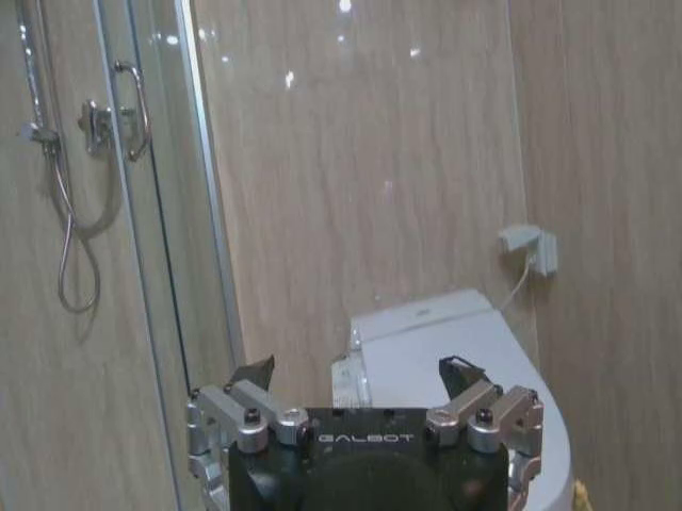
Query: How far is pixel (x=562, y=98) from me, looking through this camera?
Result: Roughly 98.1 cm
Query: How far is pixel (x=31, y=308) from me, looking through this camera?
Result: Roughly 114.3 cm
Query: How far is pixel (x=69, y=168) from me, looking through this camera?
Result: Roughly 112.3 cm
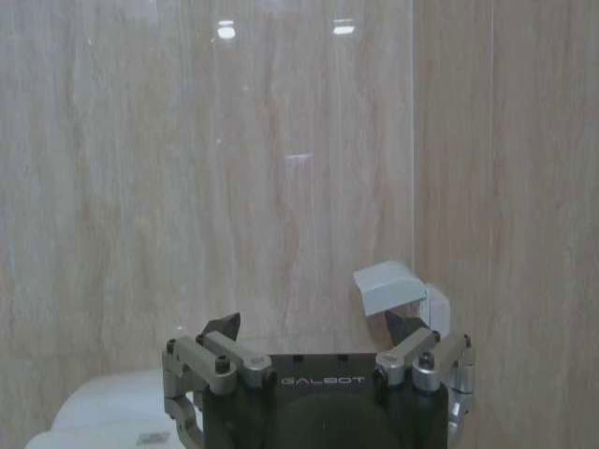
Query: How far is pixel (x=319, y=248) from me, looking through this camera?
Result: Roughly 65.0 cm
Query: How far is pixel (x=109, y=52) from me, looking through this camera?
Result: Roughly 59.9 cm
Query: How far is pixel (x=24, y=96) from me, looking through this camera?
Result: Roughly 60.2 cm
